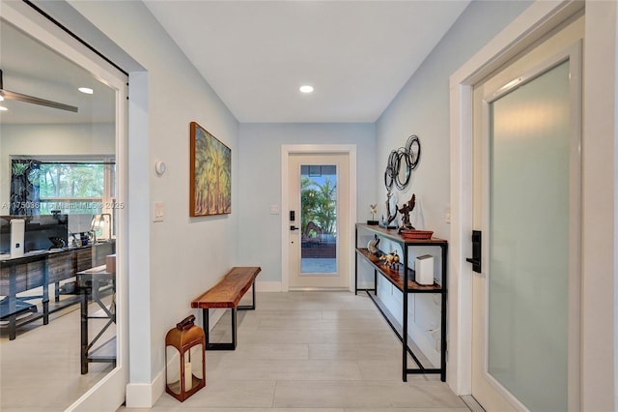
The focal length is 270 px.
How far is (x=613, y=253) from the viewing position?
89 centimetres

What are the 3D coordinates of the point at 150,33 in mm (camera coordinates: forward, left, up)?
(1704, 990, 1074)

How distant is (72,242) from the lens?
1.49 meters

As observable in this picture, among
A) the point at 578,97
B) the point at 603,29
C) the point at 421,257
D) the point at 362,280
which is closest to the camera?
the point at 603,29

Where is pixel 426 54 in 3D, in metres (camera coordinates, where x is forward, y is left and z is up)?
(2.20, -0.94, 1.21)

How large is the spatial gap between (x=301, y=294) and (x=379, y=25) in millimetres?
3294

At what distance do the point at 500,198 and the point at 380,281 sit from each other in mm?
2385

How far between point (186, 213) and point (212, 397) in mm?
1336

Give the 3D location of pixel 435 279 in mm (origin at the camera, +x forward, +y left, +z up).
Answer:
(2150, -991, -581)

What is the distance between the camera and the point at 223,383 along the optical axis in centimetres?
195

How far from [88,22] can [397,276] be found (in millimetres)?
2506

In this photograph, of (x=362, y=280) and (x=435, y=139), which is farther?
(x=362, y=280)

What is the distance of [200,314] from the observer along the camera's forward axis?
2576mm

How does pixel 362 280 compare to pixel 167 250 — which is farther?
pixel 362 280

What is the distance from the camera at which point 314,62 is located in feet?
7.57

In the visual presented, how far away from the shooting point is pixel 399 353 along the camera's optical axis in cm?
235

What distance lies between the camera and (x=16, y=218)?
118 cm

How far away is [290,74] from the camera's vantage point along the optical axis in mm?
2531

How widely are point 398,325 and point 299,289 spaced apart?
1.65 metres

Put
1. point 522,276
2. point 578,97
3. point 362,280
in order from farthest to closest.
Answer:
point 362,280, point 522,276, point 578,97

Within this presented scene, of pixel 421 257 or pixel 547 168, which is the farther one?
pixel 421 257

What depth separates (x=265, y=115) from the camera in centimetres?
372

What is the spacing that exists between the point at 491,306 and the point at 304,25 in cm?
213
